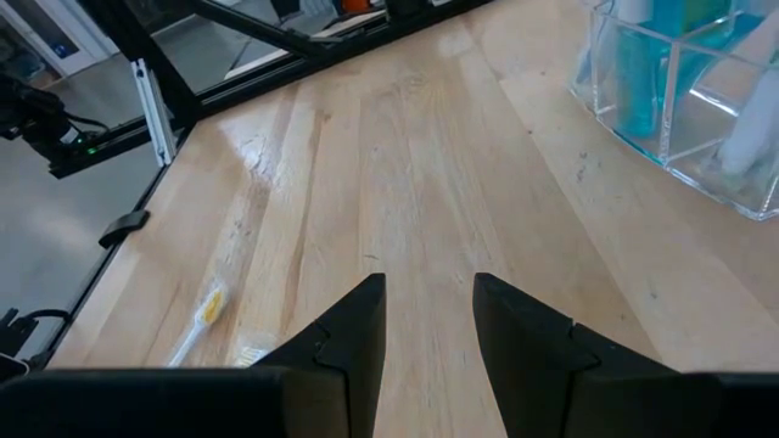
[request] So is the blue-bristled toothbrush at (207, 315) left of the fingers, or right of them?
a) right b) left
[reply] b) left
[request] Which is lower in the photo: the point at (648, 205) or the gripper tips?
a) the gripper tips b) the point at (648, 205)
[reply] a) the gripper tips
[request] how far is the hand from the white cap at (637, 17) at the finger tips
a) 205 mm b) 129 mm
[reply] a) 205 mm
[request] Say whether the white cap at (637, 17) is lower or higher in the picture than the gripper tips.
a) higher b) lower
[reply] a) higher
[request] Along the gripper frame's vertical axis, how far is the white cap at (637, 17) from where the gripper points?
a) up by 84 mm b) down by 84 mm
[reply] a) up by 84 mm
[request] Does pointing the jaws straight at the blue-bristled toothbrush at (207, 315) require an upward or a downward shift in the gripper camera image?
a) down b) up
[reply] a) down
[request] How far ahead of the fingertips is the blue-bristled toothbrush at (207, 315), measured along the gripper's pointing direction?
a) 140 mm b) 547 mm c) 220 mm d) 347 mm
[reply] a) 140 mm
